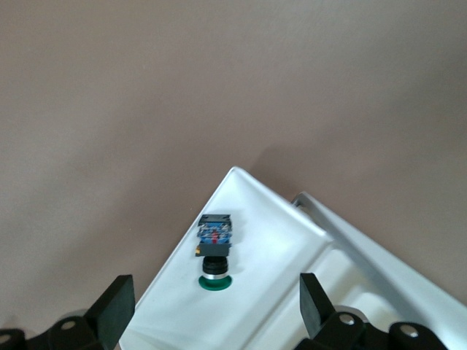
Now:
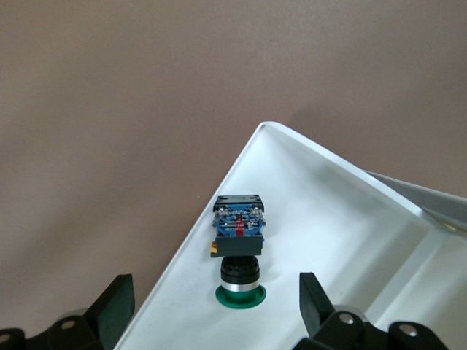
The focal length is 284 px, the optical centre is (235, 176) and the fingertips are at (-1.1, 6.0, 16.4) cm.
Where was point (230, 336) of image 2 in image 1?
[210, 310]
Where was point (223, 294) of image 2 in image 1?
[203, 281]
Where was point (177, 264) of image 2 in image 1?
[173, 260]
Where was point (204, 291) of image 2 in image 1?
[191, 278]
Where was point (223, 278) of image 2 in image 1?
[204, 270]
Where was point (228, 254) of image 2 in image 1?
[207, 255]
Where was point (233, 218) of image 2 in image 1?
[210, 232]
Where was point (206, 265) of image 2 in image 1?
[193, 261]
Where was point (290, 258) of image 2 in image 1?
[252, 258]
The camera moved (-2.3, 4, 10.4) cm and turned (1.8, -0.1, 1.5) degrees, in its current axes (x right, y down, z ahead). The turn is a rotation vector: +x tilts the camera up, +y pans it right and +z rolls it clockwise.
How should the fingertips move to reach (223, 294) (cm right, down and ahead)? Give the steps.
Match in image 1: (203, 281)
Lens distortion: small, but the shift is too small to rely on once the turn is undone
Depth by eye ≈ 20.8 cm
Right of the camera = (x − centre x) × depth / focal length = (223 − 235) × 20.8 / 284 = -0.9 cm
Down from the camera = (y − centre y) × depth / focal length = (294 − 176) × 20.8 / 284 = 8.6 cm
From the fingertips = (right, down, depth) − fingertips = (-0.9, 8.6, 20.8) − (-1.1, 6.0, 16.4) = (0.2, 2.6, 4.4) cm
Between the fingers? no
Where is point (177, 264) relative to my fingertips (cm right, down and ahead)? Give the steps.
Match in image 1: (173, 260)
Lens distortion: small
Without the rotation = (173, 260) rotated by (-1.8, 0.1, -1.5) degrees = (175, 271)
Shift in y = 271 − 264 = 7 px, too small to triangulate
Depth by eye ≈ 23.4 cm
Right of the camera = (x − centre x) × depth / focal length = (177 − 235) × 23.4 / 284 = -4.8 cm
Down from the camera = (y − centre y) × depth / focal length = (264 − 176) × 23.4 / 284 = 7.3 cm
From the fingertips = (right, down, depth) − fingertips = (-4.8, 7.3, 23.4) − (-1.1, 6.0, 16.4) = (-3.7, 1.3, 7.0) cm
Between the fingers? no
